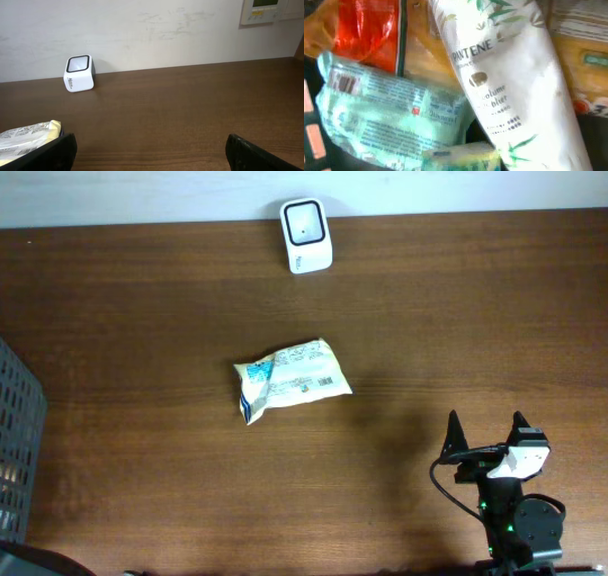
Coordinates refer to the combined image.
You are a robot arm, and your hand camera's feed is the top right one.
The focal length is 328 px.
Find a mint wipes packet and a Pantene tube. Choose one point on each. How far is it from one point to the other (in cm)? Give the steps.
Mint wipes packet: pixel (385, 121), depth ≈ 23.1 cm
Pantene tube: pixel (506, 65), depth ≈ 19.6 cm
Difference in the image plane ≈ 9.2 cm
Depth difference = 23.1 - 19.6 = 3.5 cm
Total distance = √(difference in the image plane² + depth difference²) = √(9.2² + 3.5²) = 9.8 cm
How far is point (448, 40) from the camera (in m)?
0.200
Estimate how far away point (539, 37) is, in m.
0.199
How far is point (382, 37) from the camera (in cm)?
20.3
